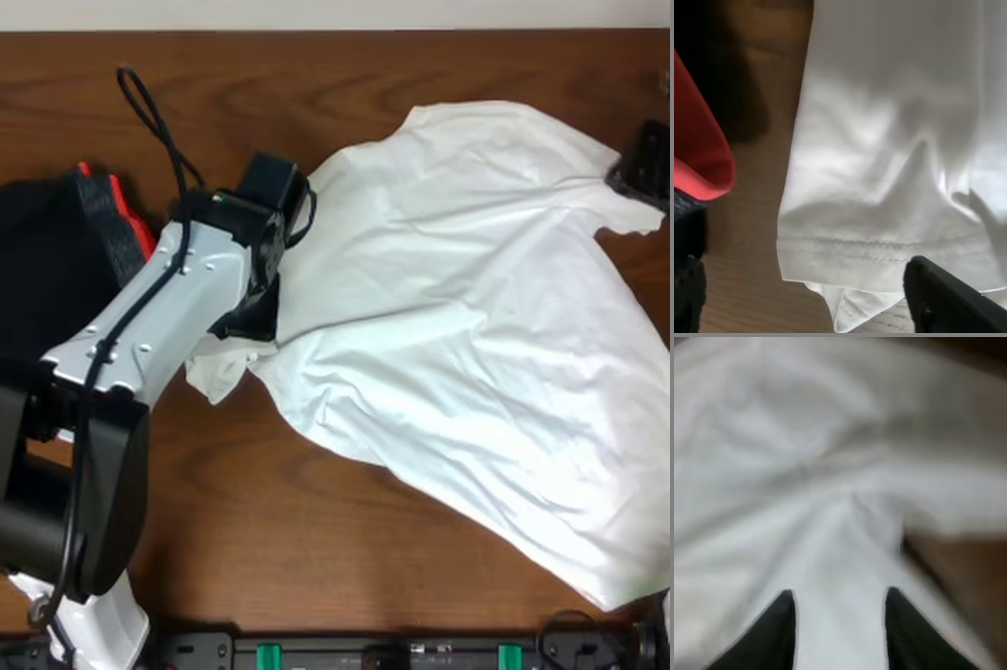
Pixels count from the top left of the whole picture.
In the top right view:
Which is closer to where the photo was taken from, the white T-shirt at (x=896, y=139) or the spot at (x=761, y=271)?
white T-shirt at (x=896, y=139)
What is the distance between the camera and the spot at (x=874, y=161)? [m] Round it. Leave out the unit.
0.14
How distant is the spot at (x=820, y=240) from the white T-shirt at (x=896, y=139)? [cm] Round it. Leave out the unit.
7
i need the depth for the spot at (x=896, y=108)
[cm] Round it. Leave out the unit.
13
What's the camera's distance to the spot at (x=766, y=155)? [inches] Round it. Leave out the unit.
6
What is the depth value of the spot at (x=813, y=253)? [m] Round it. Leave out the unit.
0.16
